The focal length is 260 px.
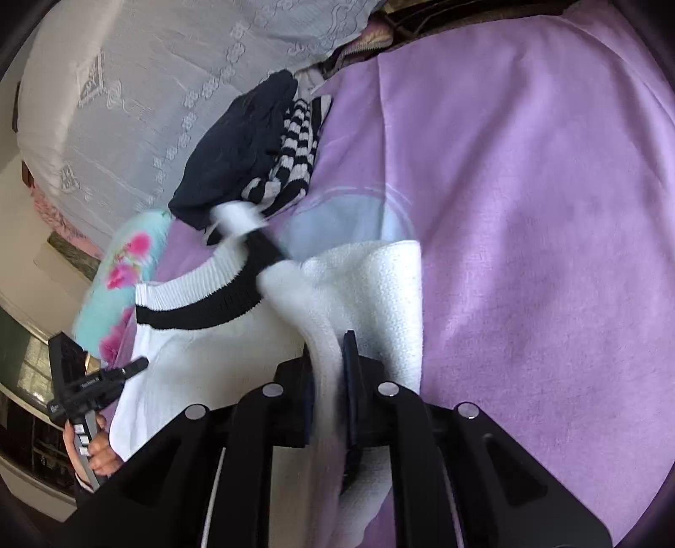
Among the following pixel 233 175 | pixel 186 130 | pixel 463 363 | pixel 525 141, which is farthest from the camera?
pixel 186 130

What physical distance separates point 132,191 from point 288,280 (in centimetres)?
86.6

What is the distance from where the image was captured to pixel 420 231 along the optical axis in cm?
13.4

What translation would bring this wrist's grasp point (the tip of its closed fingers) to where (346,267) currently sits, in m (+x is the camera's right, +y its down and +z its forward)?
(0.006, -0.040, 0.007)

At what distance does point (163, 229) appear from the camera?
597mm

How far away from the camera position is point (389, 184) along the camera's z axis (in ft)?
0.558

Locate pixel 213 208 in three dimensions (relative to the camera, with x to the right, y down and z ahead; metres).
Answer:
(-0.143, -0.078, 0.277)

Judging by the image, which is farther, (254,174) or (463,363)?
(254,174)

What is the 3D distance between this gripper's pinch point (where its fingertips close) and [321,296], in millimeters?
27

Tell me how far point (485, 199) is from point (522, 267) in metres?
0.045

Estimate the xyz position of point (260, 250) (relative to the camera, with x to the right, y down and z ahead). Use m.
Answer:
(-0.044, -0.015, 0.150)

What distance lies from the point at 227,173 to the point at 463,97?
8.77 inches

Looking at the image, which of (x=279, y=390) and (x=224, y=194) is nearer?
(x=279, y=390)

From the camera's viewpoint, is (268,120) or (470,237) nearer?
(470,237)

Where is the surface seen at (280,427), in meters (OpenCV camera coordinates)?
(-0.016, 0.046, 0.067)

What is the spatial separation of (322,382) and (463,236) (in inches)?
3.61

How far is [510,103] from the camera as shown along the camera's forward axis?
12.1 centimetres

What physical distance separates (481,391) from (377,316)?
54mm

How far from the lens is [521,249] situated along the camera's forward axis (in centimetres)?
9.0

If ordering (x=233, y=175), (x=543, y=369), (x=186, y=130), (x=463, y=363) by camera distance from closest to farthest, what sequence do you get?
(x=543, y=369), (x=463, y=363), (x=233, y=175), (x=186, y=130)

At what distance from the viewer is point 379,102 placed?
219mm

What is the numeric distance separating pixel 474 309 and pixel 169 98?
0.724 metres

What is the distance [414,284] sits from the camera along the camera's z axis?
11.1cm

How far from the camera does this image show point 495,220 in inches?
4.11

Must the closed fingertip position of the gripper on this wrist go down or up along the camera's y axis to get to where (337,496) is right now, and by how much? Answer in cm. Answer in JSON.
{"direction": "down", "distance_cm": 5.8}

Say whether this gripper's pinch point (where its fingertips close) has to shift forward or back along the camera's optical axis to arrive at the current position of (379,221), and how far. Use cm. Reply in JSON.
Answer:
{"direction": "forward", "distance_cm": 2.5}

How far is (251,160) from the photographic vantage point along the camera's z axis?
22.0 centimetres
